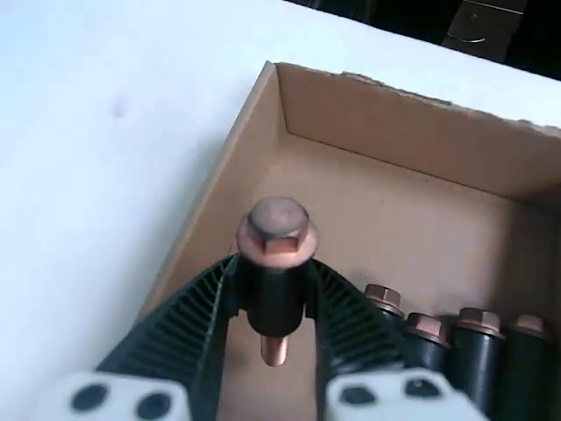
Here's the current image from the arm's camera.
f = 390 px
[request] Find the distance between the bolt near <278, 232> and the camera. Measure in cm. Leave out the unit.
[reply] 10.4
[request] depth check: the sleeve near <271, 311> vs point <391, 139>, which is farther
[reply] point <391, 139>
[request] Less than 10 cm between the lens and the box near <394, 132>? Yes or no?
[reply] No.
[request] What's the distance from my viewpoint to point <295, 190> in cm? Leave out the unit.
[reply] 21.4
